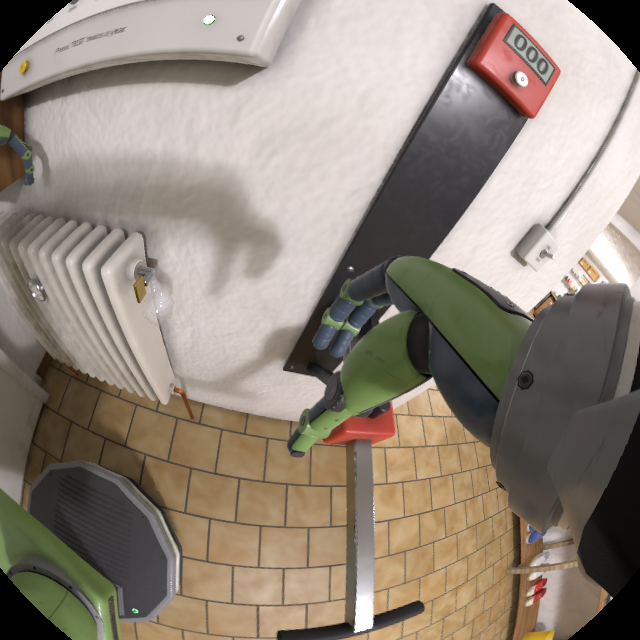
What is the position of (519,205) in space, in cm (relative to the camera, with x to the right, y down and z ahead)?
(34.9, -20.0, 29.2)

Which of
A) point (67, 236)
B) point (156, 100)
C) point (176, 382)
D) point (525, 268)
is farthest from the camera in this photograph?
point (176, 382)

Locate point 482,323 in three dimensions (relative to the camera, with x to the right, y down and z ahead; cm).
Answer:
(4.4, 0.1, 5.6)

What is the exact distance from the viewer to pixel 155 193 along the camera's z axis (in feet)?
0.983

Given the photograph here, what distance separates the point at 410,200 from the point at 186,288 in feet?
1.504

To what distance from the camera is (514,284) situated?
0.429 meters

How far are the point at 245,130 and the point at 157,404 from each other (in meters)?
1.124

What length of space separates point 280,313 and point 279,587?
1.148m

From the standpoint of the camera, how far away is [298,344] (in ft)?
1.932

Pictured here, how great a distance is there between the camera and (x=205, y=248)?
0.392 metres

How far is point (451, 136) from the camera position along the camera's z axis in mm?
226

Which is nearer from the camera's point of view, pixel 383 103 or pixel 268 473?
pixel 383 103

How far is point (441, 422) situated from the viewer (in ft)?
4.695

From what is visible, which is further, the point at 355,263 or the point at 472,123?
the point at 355,263

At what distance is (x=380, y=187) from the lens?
0.309 m

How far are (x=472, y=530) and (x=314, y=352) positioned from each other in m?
1.684

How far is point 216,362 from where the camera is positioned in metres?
0.699

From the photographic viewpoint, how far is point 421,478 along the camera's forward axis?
1.125 m

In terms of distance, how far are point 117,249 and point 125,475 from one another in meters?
0.984

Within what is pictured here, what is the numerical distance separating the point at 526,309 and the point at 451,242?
0.359 metres

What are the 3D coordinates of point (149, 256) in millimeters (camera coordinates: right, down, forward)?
(-343, -128, 396)

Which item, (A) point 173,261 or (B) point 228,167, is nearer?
(B) point 228,167

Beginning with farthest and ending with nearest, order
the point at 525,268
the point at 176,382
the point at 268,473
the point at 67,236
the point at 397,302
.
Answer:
the point at 268,473
the point at 176,382
the point at 525,268
the point at 67,236
the point at 397,302
